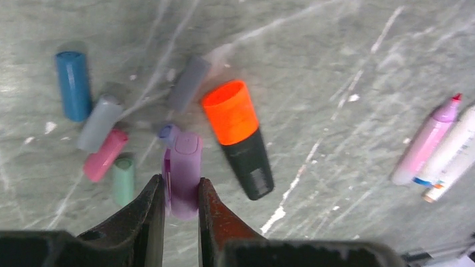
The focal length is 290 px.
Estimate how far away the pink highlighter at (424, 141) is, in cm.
26.9
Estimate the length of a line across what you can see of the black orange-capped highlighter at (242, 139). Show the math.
Actual size ≈ 2.6 cm
Edge pixels: (222, 149), (260, 132)
Size in the image = √((260 − 222)² + (149 − 132)²) = 42 px
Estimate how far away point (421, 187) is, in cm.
35.9
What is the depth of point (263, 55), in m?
0.166
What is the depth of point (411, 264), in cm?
52.9
